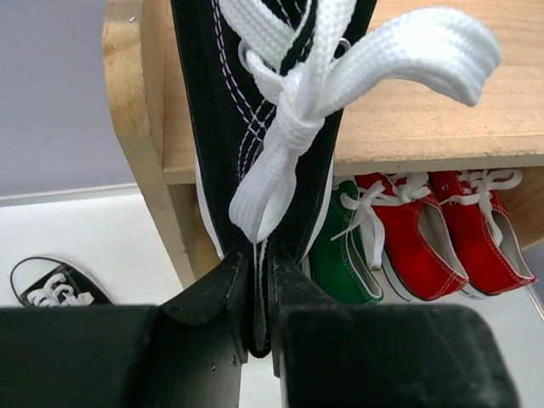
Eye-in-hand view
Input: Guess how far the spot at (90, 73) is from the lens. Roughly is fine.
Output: around 425 millimetres
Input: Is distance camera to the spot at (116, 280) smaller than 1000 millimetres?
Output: yes
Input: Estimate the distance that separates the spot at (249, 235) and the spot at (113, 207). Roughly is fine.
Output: around 562 millimetres
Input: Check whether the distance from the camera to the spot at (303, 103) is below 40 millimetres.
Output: no
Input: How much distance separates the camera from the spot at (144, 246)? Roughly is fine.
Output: around 577 millimetres
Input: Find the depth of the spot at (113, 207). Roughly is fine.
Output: around 605 millimetres
